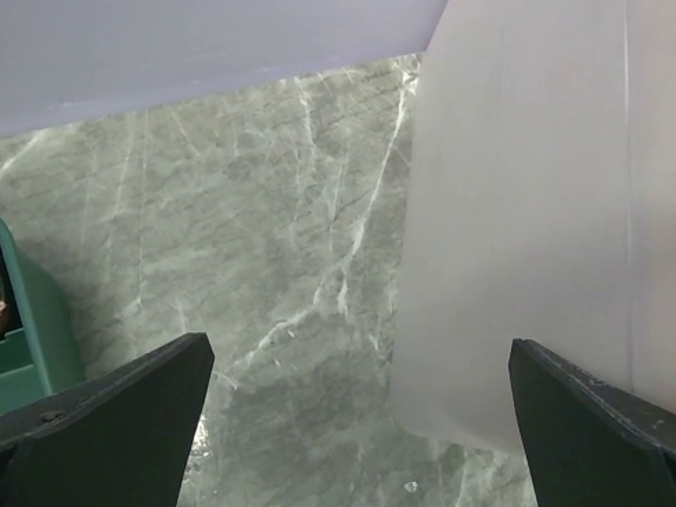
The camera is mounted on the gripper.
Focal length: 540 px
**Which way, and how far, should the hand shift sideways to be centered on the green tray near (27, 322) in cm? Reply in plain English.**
14.0 cm to the left.

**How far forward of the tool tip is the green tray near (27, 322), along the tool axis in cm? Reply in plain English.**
It's 4.5 cm.

